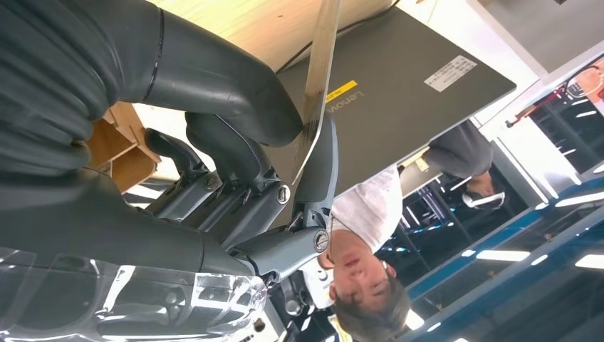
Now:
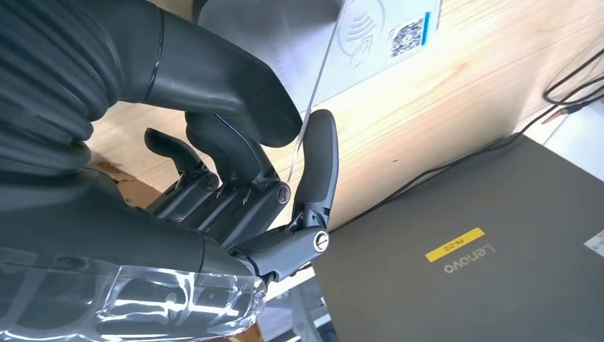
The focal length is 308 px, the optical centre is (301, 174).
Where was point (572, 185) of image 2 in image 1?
[425, 42]
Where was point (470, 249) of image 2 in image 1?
[345, 96]
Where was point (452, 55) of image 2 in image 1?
out of view
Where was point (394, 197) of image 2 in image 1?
[290, 65]
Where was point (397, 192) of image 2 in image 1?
[292, 59]
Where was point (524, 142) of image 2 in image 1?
[397, 13]
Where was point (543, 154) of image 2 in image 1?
[410, 21]
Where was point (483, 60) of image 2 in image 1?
out of view
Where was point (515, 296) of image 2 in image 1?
[372, 123]
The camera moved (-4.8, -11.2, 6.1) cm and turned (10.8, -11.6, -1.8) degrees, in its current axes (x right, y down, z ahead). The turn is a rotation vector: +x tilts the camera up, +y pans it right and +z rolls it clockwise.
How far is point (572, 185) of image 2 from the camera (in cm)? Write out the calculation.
Same point in image 1: (425, 42)
Lens distortion: small
Corrected for the turn = (425, 42) rotated by (-10.8, 11.6, 1.8) degrees = (498, 101)
Disparity in y = 101 − 185 = -84 px
Pixels from centre = 101 − 174 = -73 px
Depth = (focal length × move down − pixels from centre × move ahead) / disparity = (308 × (-11.2) − (-73) × 6.1) / (-84) = (-3449.6 − (-445.3)) / (-84) = -3004.3 / (-84) = 35.8 cm
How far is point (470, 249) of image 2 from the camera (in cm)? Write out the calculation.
Same point in image 1: (345, 96)
Lens distortion: small
Corrected for the turn = (345, 96) rotated by (-10.8, 11.6, 1.8) degrees = (411, 156)
Disparity in y = 156 − 249 = -93 px
Pixels from centre = 156 − 174 = -18 px
Depth = (focal length × move down − pixels from centre × move ahead) / disparity = (308 × (-11.2) − (-18) × 6.1) / (-93) = (-3449.6 − (-109.8)) / (-93) = -3339.8 / (-93) = 35.9 cm
